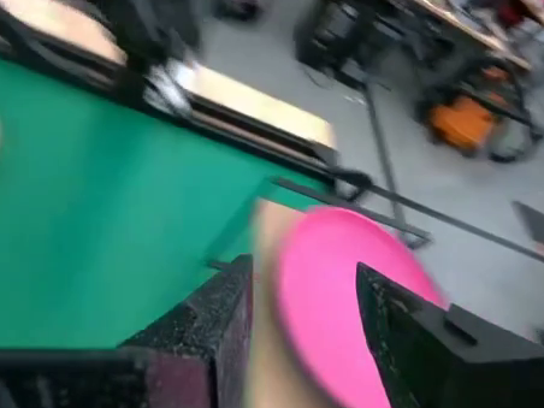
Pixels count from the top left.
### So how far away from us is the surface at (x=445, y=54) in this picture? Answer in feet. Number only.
10.7

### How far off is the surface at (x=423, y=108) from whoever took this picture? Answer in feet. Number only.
9.3

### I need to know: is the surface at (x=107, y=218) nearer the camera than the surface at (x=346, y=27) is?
Yes.

